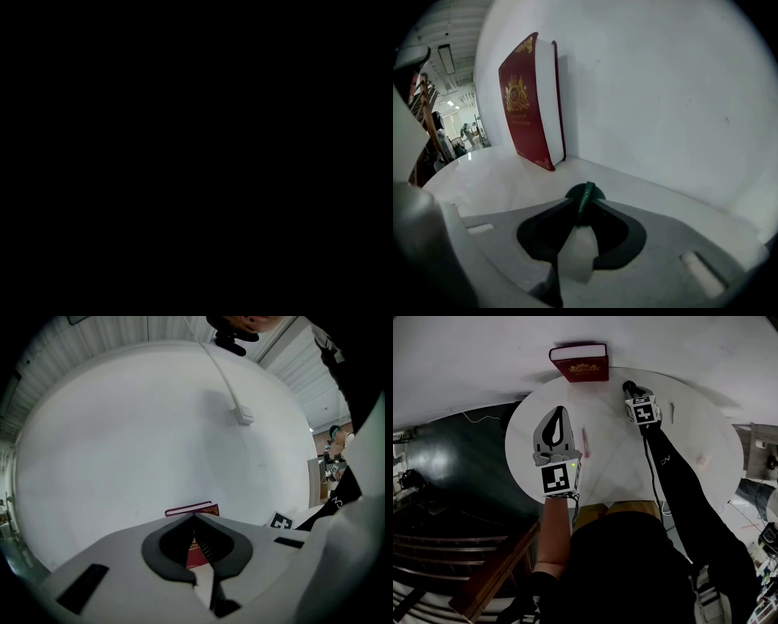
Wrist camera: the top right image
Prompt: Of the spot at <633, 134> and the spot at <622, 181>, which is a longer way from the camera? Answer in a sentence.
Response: I think the spot at <622, 181>.

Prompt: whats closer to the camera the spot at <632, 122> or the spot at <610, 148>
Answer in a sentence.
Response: It's the spot at <632, 122>.

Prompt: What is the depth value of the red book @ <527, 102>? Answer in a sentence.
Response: The camera is 116mm from the red book @ <527, 102>.

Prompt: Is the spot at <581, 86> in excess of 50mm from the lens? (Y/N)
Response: Y.

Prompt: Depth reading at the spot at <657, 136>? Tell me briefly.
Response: 103mm, roughly.

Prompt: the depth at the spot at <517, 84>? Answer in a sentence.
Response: The spot at <517, 84> sits about 109mm away.

